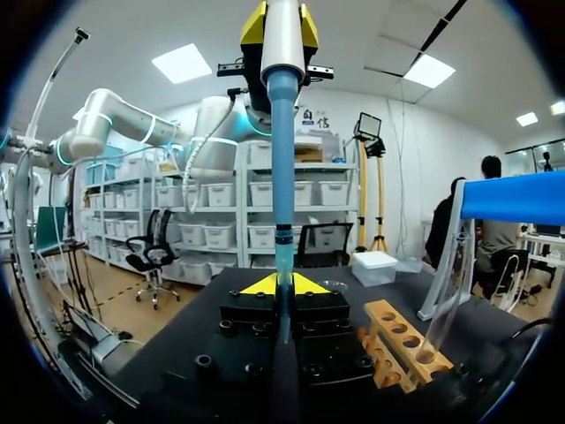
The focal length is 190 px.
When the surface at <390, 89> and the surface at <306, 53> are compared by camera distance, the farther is the surface at <390, 89>.
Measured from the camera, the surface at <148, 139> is forty-six centimetres away.
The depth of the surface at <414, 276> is forty-five centimetres.
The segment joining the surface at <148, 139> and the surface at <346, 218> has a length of two hundred six centimetres.
